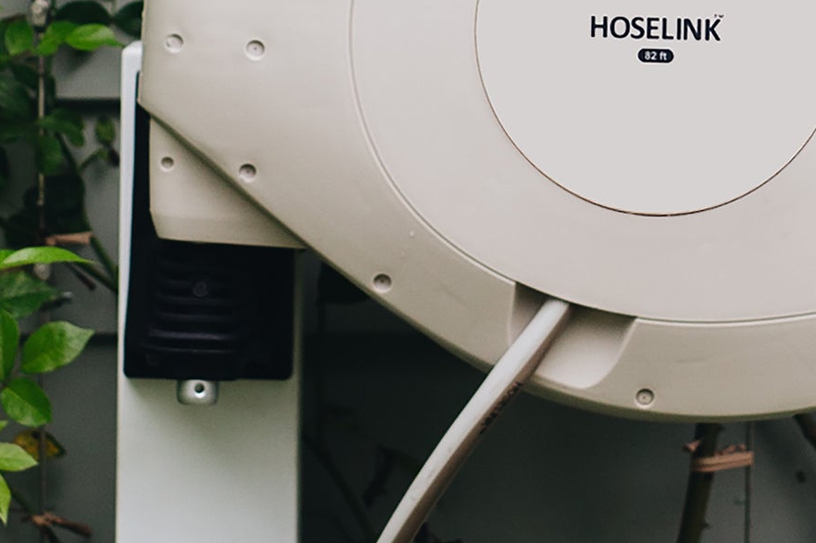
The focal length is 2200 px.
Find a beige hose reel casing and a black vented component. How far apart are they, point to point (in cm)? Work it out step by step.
Beige hose reel casing: at (635, 1), depth ~ 103.2 cm
Black vented component: at (202, 302), depth ~ 111.8 cm
Difference across the image ~ 26.3 cm
Depth difference = 111.8 - 103.2 = 8.6 cm
Distance = sqrt(difference across the image**2 + depth difference**2) = sqrt(26.3**2 + 8.6**2) = 27.7 cm
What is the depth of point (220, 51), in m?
1.03
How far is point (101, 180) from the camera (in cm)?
138.7
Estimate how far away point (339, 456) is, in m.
1.38
